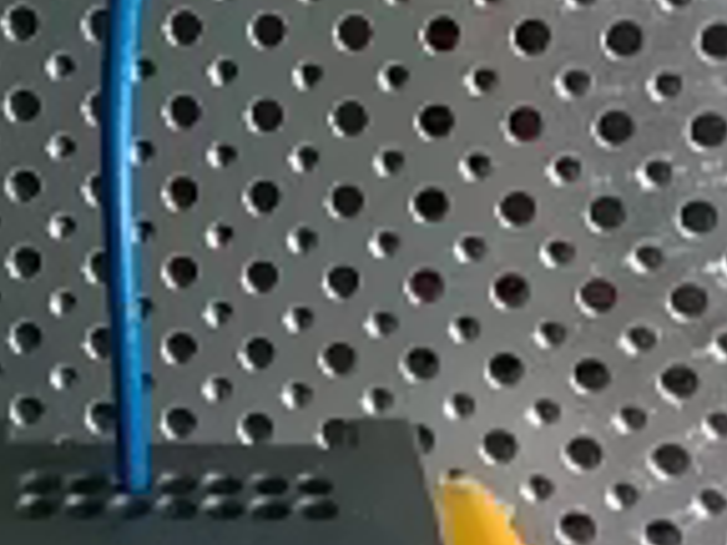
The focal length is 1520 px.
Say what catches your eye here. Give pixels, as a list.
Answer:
- black connector [179, 532]

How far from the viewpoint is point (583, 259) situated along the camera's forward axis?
1.209 ft

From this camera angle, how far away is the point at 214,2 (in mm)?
356

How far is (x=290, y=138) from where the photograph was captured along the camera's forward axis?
0.364 metres

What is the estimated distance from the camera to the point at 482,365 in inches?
14.81

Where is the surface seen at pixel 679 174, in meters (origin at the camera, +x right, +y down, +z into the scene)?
(0.071, -0.022, 0.362)

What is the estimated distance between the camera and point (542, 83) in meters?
0.358

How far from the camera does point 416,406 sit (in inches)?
14.99

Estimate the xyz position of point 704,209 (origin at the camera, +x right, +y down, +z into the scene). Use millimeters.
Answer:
(78, -14, 367)

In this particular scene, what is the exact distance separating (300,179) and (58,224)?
0.062 metres

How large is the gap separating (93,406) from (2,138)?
72mm

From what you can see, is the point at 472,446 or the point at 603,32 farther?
the point at 472,446

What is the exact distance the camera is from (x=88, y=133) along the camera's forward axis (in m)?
0.365

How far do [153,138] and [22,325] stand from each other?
0.061 metres

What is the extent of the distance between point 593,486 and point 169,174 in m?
0.129

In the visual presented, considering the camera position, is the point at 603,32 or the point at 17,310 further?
the point at 17,310

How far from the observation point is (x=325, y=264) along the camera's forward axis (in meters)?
0.372
